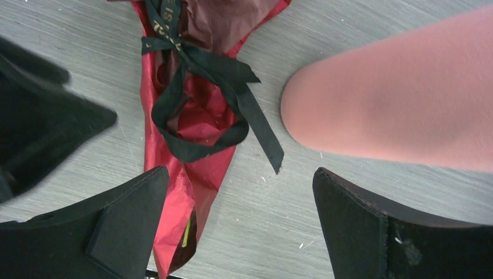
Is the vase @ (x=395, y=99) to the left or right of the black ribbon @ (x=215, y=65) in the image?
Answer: right
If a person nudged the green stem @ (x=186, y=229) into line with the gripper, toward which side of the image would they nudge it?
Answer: right
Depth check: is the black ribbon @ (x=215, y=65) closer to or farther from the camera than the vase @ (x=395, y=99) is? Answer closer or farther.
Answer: farther
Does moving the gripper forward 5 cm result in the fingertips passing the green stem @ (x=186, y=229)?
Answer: Yes
